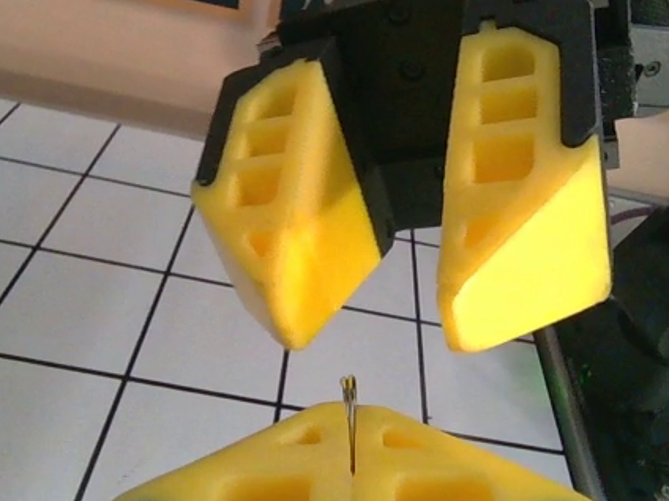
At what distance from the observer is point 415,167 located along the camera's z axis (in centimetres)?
17.2

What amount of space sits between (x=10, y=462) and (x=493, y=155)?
34.7 centimetres

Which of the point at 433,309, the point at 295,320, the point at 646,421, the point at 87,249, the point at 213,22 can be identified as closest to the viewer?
the point at 295,320

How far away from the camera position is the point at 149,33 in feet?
2.12

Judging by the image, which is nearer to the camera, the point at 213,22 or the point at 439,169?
the point at 439,169

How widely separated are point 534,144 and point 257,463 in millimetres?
67

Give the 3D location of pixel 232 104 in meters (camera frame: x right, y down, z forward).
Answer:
(-0.023, -0.033, 0.141)

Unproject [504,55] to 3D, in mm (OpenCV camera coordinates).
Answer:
(33, -38, 120)

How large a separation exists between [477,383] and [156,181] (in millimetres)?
327

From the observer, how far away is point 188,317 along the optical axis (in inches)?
17.92

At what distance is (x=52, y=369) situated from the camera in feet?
1.31

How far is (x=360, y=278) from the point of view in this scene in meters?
0.15

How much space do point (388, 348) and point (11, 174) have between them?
13.84 inches

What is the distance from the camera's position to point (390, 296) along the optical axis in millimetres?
516

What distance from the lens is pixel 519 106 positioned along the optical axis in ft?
0.37

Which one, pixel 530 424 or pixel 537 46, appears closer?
pixel 537 46

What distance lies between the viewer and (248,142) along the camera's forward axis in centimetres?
13.3

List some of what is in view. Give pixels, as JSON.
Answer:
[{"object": "keyring", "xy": [351, 402]}]
